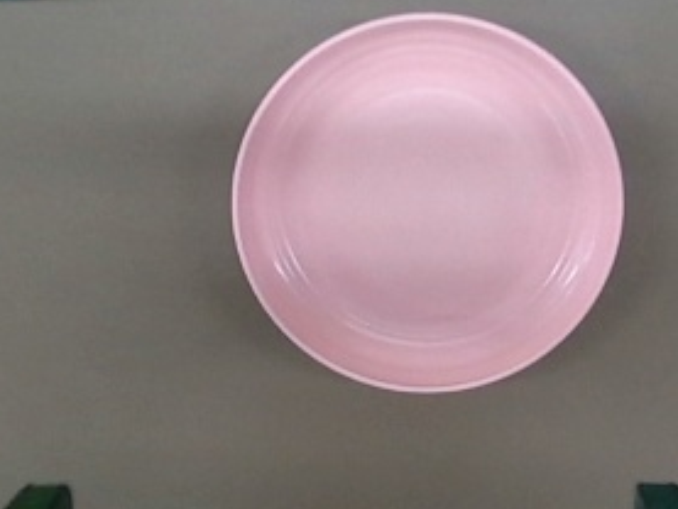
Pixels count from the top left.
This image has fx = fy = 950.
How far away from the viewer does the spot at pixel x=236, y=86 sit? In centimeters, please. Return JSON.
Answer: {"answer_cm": 49.6}
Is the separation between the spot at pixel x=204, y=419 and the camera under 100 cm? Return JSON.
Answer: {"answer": true}
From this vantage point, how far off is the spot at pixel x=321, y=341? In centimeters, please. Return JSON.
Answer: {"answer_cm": 51.3}
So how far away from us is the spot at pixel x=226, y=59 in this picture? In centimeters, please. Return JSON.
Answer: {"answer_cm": 49.2}
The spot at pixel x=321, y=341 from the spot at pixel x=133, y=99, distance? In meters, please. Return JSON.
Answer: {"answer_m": 0.162}
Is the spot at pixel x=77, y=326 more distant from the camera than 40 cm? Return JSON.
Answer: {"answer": true}
